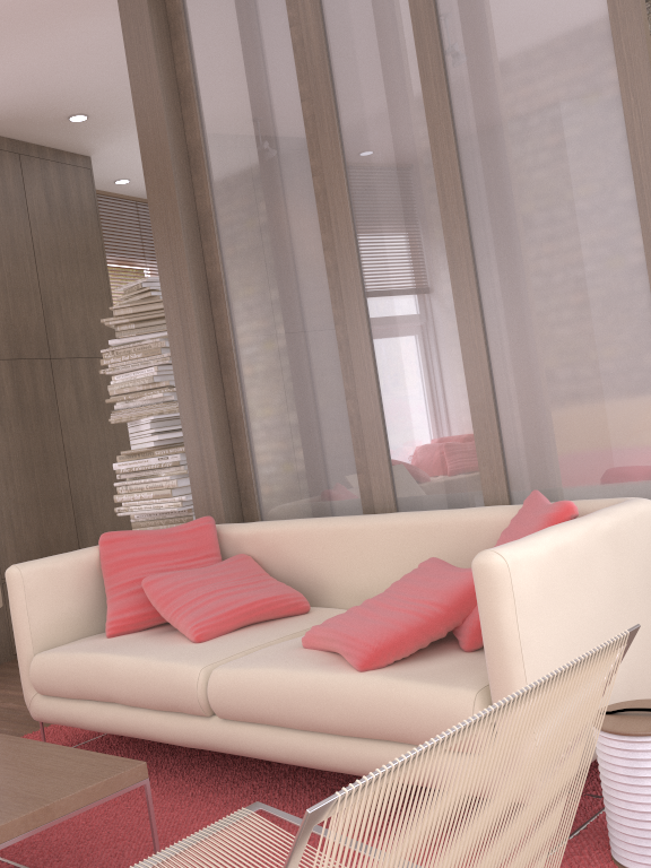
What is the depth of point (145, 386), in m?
5.751
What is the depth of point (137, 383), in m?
5.756
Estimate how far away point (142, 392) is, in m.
5.756
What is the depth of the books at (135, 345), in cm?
575.8
